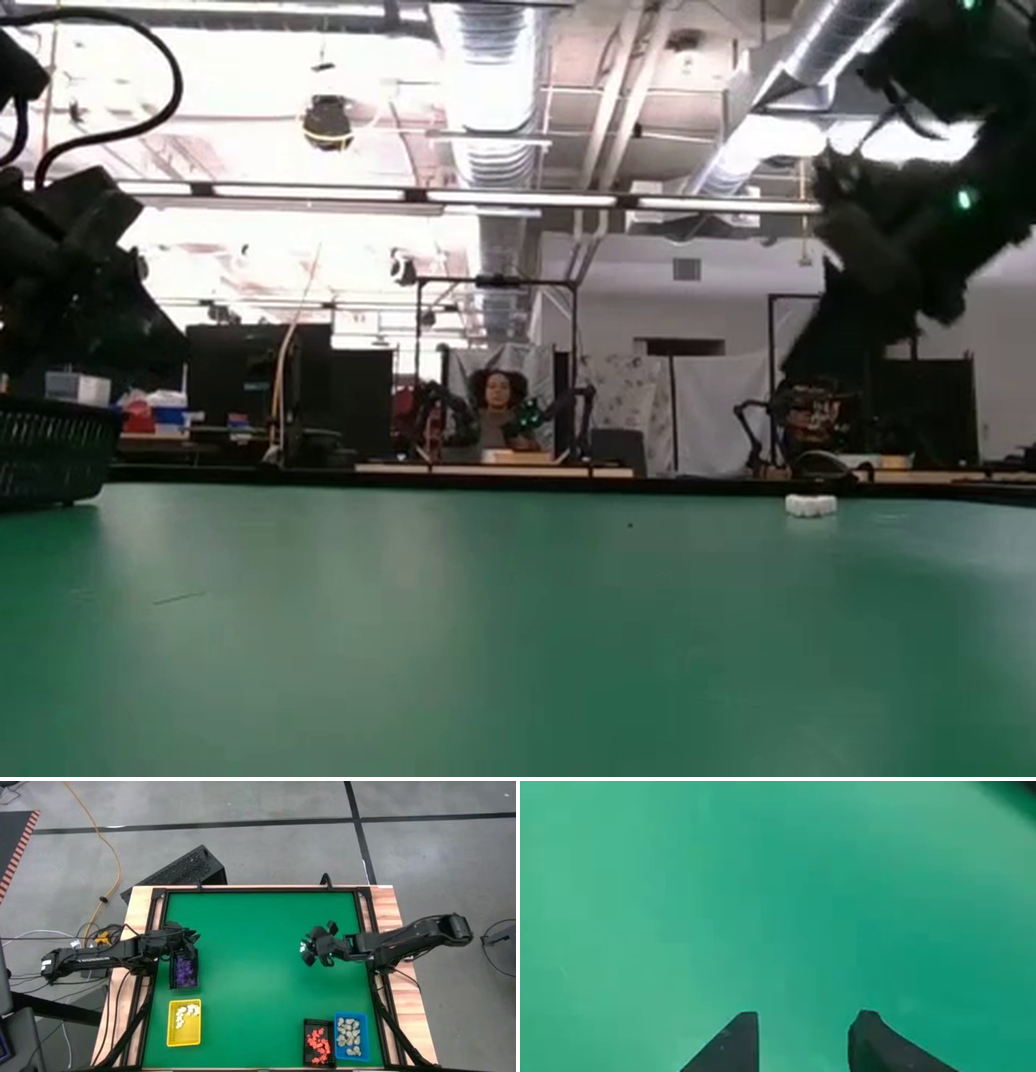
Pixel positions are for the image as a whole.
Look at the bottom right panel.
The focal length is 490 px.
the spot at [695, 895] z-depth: 27.0 cm
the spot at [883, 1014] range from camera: 23.1 cm
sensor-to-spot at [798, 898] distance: 27.4 cm
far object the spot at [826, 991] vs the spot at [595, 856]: The spot at [595, 856]
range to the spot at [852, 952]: 25.2 cm
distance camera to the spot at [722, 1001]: 23.0 cm
